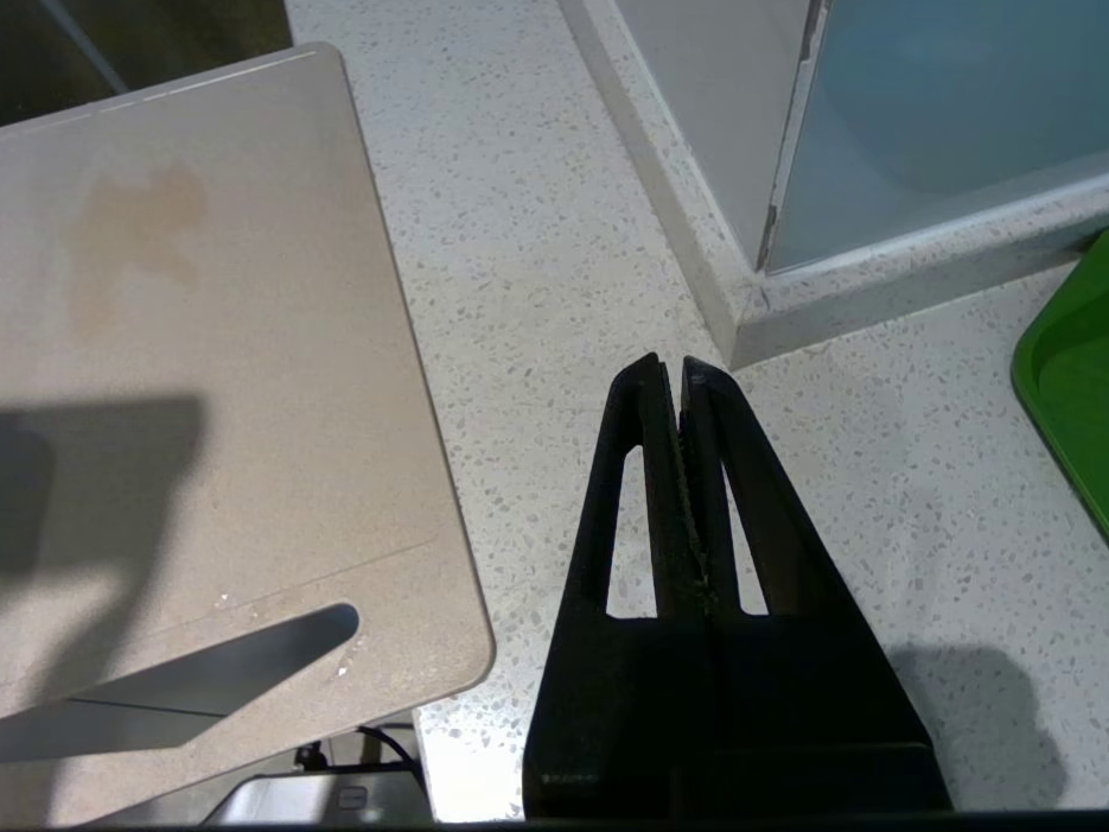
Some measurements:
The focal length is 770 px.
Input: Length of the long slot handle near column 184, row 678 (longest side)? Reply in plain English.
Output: The longest visible dimension of the long slot handle near column 184, row 678 is 13.1 centimetres.
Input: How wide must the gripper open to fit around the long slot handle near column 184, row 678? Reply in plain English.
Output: The breadth of the long slot handle near column 184, row 678 is about 3.2 centimetres.
